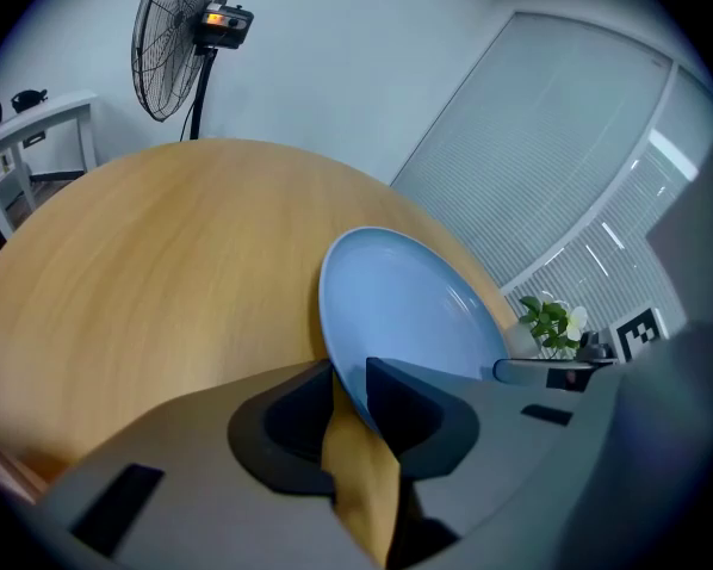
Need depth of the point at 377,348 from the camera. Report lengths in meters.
0.138 m

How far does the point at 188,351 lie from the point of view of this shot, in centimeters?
7.8 cm

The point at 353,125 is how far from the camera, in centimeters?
93.8 cm

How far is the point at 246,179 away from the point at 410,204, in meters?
0.454 m

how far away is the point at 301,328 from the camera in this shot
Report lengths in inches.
5.0 in

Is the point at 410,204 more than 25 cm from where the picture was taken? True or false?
true

